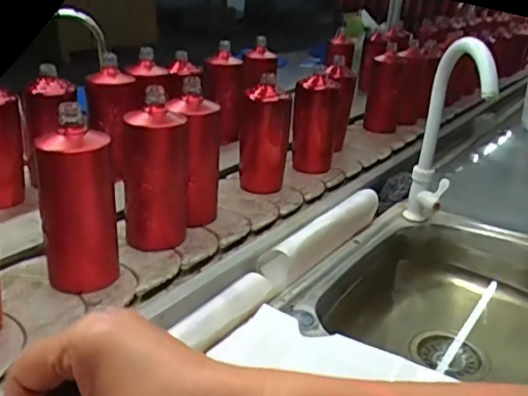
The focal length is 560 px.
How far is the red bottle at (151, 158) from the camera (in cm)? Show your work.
Edge pixels: (155, 84), (155, 251)
True span: about 22.1 cm
Apparent span = 251 - 84 = 167 px
Distance = focal length * true span / apparent span = 560 * 22.1 / 167 = 74.1 cm
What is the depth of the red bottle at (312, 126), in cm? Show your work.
Edge pixels: (318, 66), (310, 174)
True span: about 20.9 cm
Apparent span = sqrt((318 - 310)^2 + (174 - 66)^2) = 108 px
Distance = focal length * true span / apparent span = 560 * 20.9 / 108 = 108.4 cm
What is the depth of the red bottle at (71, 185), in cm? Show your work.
Edge pixels: (68, 101), (84, 294)
True span: about 22.1 cm
Apparent span = sqrt((84 - 68)^2 + (294 - 101)^2) = 194 px
Distance = focal length * true span / apparent span = 560 * 22.1 / 194 = 63.8 cm
